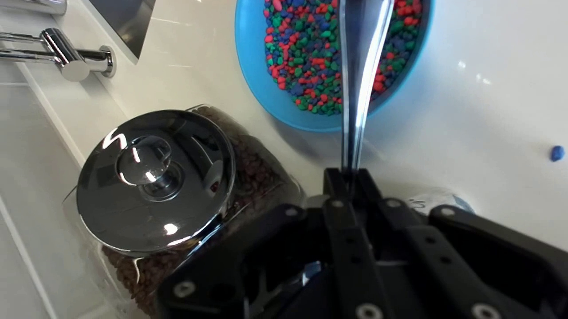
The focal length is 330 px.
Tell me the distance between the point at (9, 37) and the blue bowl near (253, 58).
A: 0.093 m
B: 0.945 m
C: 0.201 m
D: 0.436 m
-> D
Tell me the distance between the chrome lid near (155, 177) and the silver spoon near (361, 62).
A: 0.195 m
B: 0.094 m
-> A
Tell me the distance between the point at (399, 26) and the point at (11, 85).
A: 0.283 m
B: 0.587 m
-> B
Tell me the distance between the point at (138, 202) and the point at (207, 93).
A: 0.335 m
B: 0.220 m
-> B
